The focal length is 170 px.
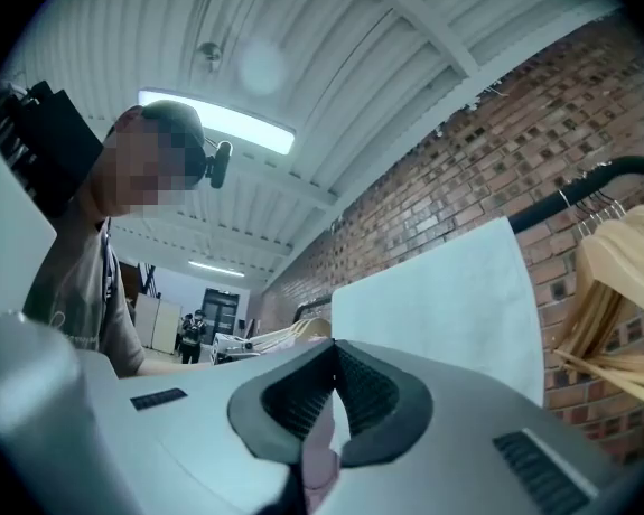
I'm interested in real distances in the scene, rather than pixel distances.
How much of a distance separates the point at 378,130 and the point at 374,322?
1525 millimetres

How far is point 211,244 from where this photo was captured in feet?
10.62

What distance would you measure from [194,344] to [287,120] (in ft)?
15.66

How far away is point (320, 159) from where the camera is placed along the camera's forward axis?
4.954 feet

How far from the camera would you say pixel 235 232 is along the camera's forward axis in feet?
9.01

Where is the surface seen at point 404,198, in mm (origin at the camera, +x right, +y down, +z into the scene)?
(459, -332, 854)

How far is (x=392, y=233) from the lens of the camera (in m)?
0.89

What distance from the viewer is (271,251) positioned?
298.1cm

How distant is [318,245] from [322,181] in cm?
70.4

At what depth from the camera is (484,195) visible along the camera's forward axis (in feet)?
1.52

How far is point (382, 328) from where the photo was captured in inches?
11.12

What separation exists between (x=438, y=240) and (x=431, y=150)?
0.54m

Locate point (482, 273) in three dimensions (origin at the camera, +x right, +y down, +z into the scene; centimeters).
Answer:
(19.8, 2.0, 15.9)

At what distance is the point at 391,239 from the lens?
0.89m

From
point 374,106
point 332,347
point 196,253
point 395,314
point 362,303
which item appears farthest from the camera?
point 196,253

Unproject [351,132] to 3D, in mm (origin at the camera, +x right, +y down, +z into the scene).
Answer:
(231, -1061, 1233)

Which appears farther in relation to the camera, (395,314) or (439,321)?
(395,314)

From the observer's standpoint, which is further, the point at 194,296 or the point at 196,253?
the point at 194,296

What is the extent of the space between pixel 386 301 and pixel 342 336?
0.15 meters

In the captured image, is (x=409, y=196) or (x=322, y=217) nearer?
(x=409, y=196)

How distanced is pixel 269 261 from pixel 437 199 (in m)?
3.58

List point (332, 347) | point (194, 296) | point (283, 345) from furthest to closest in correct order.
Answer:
point (194, 296)
point (283, 345)
point (332, 347)

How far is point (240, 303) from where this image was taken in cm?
469.8
